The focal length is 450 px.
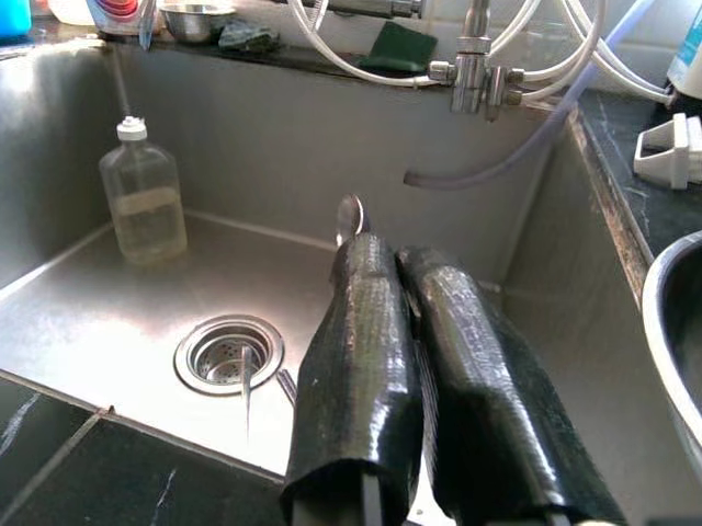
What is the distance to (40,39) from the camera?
46.1cm

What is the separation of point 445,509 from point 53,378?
435 mm

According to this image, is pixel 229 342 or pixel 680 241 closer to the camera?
pixel 680 241

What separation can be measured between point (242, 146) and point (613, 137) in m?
0.396

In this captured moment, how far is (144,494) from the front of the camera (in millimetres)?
100

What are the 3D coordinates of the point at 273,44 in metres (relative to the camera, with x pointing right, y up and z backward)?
(-0.088, 0.239, -0.489)

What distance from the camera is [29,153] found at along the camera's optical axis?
455mm

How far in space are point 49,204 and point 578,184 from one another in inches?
20.88

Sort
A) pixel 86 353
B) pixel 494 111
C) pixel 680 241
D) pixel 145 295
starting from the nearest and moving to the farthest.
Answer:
1. pixel 680 241
2. pixel 494 111
3. pixel 86 353
4. pixel 145 295

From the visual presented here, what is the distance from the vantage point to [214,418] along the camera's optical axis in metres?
0.373

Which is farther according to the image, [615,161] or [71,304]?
[71,304]

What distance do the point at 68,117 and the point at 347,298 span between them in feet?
1.800

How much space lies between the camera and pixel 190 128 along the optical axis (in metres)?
0.547

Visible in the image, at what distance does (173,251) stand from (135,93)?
0.203 meters

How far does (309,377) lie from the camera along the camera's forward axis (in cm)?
6.1

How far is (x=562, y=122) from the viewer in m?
0.389

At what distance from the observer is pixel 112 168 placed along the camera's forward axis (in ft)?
1.530

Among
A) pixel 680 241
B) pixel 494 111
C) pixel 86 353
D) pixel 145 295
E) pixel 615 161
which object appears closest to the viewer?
pixel 680 241

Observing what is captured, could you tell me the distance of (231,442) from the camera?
1.171 feet

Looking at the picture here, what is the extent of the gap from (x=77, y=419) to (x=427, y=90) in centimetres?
41.2

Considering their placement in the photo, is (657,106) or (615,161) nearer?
(615,161)

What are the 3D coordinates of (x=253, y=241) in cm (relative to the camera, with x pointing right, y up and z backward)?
(-12.9, 1.9, -57.8)

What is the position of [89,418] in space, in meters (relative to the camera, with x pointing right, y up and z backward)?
(-0.070, -0.043, -0.115)
